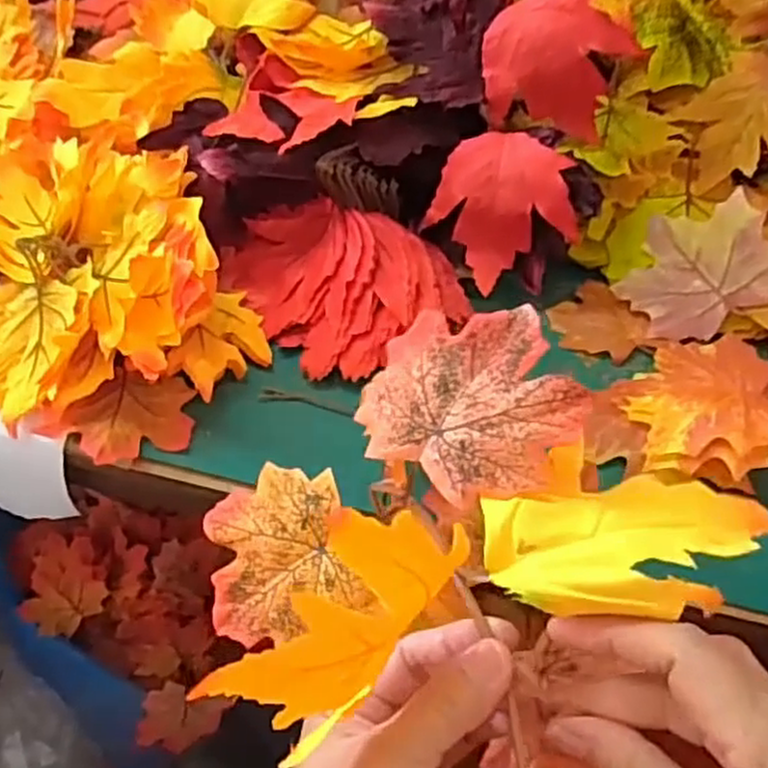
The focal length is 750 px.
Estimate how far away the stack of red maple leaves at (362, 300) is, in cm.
48.3
